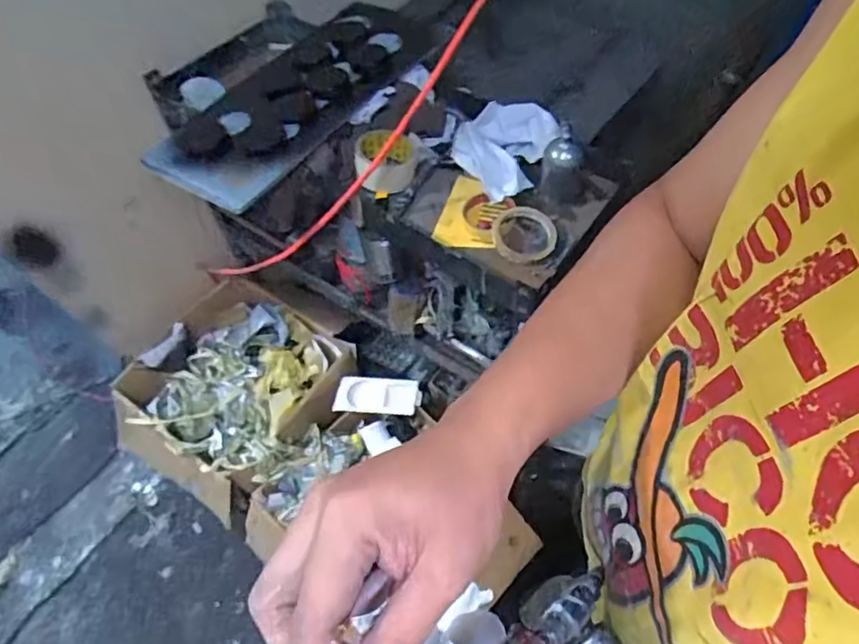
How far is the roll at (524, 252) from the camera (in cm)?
85.4
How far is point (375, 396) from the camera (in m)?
1.227
